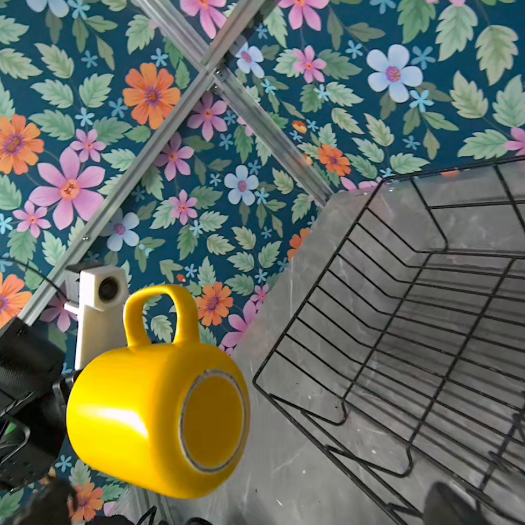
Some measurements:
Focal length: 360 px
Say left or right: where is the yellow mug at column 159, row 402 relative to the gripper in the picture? left
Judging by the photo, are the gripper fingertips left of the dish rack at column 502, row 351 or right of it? left
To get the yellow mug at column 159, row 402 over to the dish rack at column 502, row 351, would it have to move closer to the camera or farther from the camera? farther
